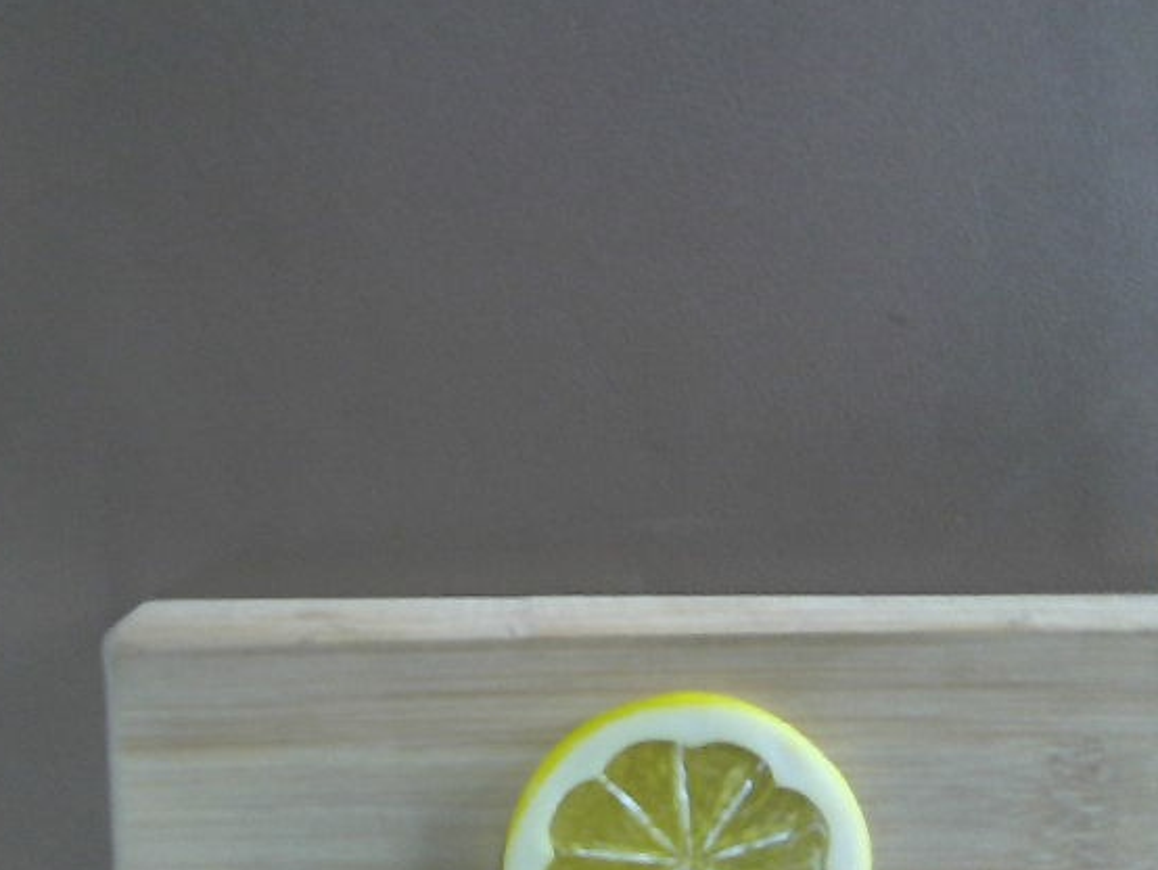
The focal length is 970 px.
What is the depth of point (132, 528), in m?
0.165
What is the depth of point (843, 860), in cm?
14.8
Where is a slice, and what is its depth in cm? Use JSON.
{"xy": [690, 787], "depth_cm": 14.8}
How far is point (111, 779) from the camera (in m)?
0.155
